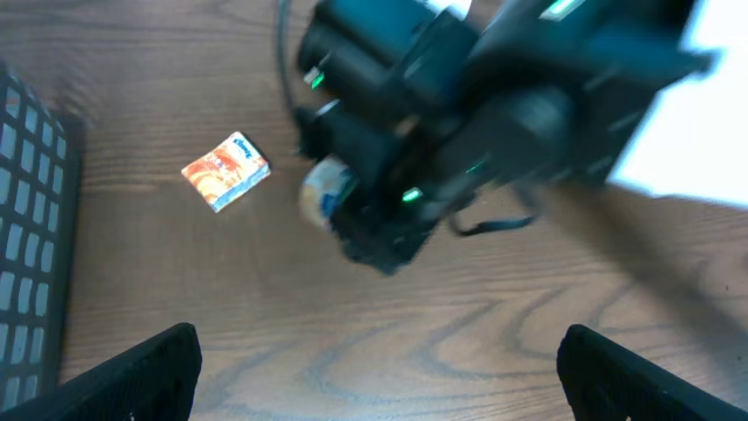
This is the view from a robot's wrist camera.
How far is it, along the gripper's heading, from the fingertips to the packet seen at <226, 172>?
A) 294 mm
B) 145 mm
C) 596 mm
A
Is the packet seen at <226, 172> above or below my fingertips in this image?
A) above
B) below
A
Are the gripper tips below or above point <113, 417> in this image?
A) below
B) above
B
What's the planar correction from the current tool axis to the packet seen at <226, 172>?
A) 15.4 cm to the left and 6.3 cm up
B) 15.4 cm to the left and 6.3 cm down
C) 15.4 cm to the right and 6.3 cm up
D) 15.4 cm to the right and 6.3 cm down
B
